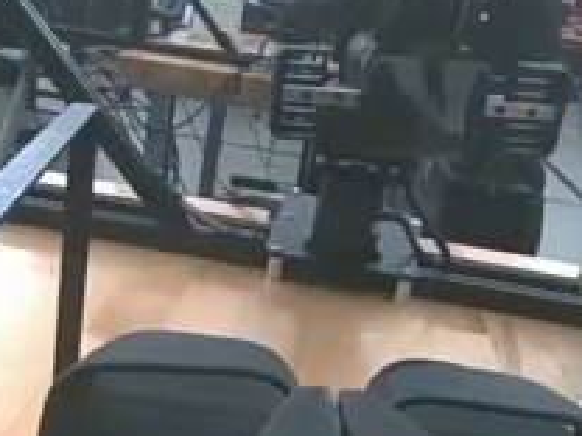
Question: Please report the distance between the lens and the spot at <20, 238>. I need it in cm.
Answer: approximately 75 cm

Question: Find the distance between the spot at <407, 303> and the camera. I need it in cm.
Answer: approximately 74 cm

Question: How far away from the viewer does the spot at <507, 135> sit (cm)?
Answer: approximately 60 cm

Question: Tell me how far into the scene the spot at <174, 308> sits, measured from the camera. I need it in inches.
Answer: approximately 26 in

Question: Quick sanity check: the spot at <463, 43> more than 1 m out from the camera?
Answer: no

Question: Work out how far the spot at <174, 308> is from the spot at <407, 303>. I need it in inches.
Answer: approximately 8 in

